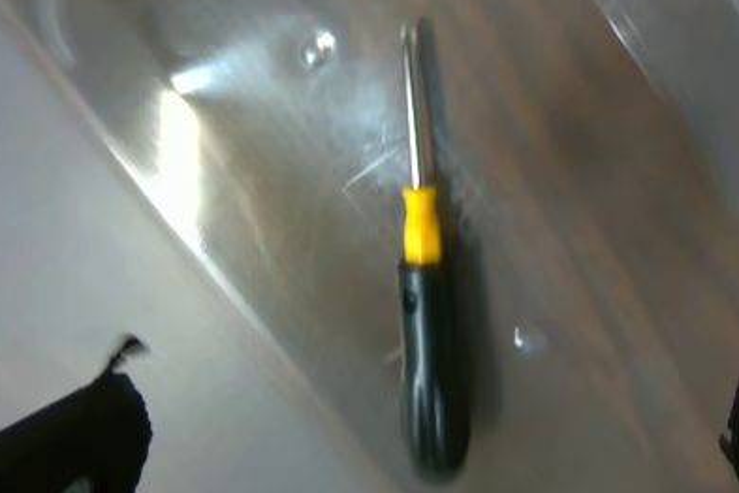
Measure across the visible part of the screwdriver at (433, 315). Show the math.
True span ≈ 13.0 cm
Opposite edges: (426, 88), (438, 476)
Span in the image = √((438 - 426)² + (476 - 88)²) = 388 px
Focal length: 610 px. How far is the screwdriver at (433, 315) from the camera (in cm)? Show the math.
Depth = focal length × true span / span in the image = 610 × 13.0 / 388 = 20.4 cm
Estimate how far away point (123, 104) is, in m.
0.210
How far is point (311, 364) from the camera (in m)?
0.226
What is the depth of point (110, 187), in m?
0.219
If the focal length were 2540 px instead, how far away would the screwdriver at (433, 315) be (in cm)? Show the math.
Depth = focal length × true span / span in the image = 2540 × 13.0 / 388 = 85.1 cm
